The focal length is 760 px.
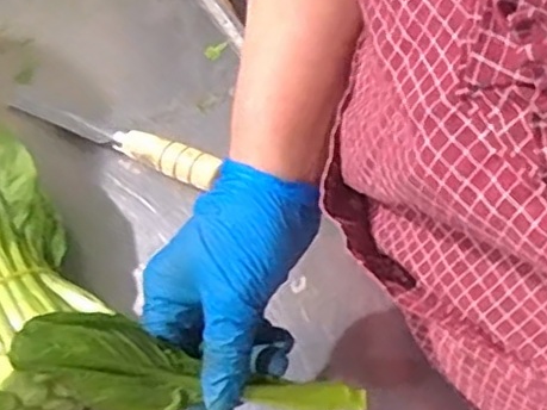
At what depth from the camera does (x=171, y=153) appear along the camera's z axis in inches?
22.73

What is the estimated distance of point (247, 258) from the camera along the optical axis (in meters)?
0.377

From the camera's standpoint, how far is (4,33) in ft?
2.316

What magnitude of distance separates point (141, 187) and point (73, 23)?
0.207 m

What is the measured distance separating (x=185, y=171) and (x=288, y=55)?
8.11 inches

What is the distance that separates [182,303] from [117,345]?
0.039 m

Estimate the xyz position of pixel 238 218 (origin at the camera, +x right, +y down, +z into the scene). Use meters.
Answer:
(-0.016, 0.006, 0.382)

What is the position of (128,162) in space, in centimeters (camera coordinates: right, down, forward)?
(-11.2, -3.5, 60.4)

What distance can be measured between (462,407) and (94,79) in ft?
1.304

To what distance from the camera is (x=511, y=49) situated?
0.195 m

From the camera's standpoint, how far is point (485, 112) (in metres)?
0.212

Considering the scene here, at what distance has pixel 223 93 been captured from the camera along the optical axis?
0.636 meters

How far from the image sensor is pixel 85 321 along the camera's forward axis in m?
0.371

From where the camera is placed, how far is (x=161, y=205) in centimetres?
58.2

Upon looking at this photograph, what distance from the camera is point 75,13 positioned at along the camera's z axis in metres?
0.714

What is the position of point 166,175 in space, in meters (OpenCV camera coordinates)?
(-0.080, -0.024, 0.584)

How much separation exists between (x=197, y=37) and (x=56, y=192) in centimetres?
19.5

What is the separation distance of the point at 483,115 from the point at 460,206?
0.110 feet
